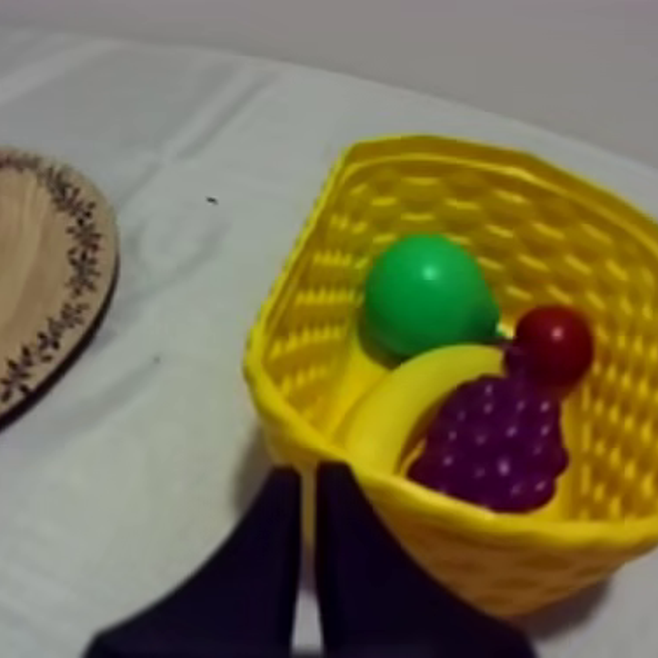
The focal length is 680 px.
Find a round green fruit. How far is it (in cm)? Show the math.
Position in the image: (427, 294)
Opposite edges: (362, 307), (484, 281)
Apparent size = √((484 - 362)² + (307 - 281)²) = 125 px
Physical size ≈ 6.6 cm
Distance = focal length × physical size / apparent size = 680 × 6.6 / 125 = 35.9 cm
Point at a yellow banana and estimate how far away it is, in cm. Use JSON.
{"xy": [403, 401], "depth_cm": 31.4}
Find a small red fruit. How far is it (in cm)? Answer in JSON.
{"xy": [553, 345], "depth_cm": 35.2}
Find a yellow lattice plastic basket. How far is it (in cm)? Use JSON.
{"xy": [637, 298], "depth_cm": 34.0}
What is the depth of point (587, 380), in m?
0.365
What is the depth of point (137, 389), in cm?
34.0
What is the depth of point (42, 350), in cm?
33.3
